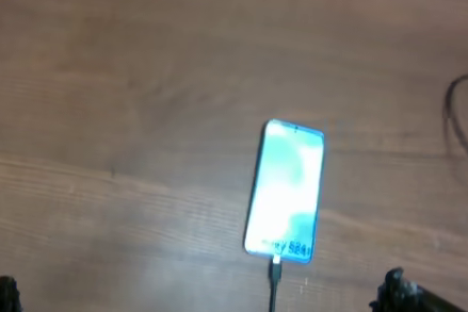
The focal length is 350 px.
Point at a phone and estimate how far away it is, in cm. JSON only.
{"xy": [288, 180], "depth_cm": 39.6}
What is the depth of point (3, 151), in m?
0.378
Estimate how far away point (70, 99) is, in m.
0.404
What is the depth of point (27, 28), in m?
0.424
